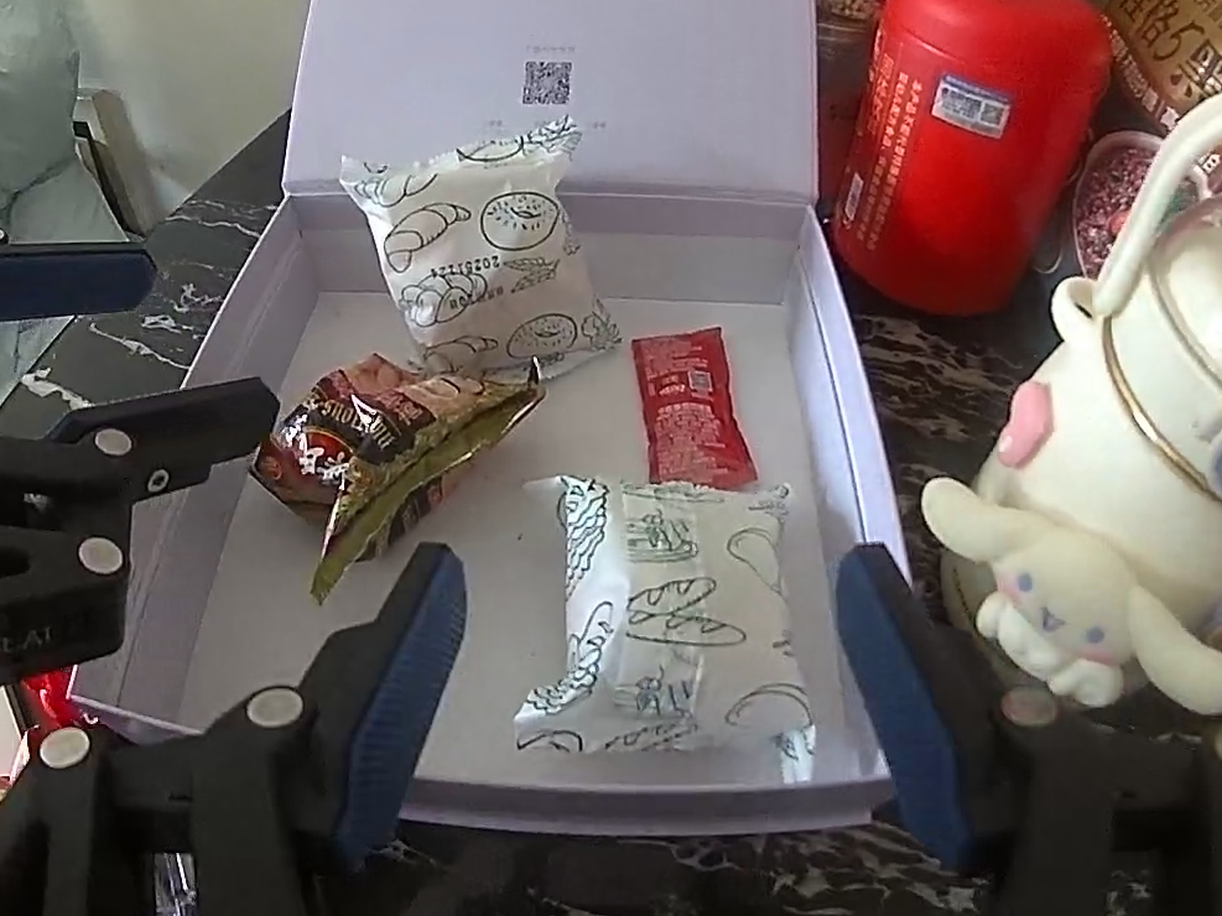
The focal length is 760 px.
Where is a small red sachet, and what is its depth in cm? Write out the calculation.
Location: (691, 412)
Opposite edges: (643, 420), (733, 407)
Span in the image = sqrt((733 - 643)^2 + (420 - 407)^2) = 91 px
Real span: about 3.5 cm
Distance = focal length * real span / span in the image = 760 * 3.5 / 91 = 29.2 cm
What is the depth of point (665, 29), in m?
0.297
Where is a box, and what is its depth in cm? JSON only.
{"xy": [848, 344], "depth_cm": 25.0}
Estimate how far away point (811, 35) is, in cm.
29.9
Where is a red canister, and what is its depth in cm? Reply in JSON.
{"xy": [972, 134], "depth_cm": 27.4}
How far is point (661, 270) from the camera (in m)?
0.323
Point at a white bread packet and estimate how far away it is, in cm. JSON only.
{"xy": [675, 623], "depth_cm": 18.0}
